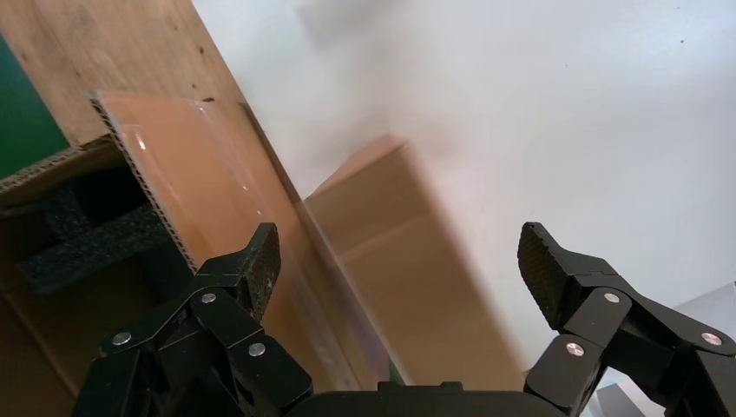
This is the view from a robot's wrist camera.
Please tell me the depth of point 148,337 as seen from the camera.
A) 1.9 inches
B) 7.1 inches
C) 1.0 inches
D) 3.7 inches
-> D
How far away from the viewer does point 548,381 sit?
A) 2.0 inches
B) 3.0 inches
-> B
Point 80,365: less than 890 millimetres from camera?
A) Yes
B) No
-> A
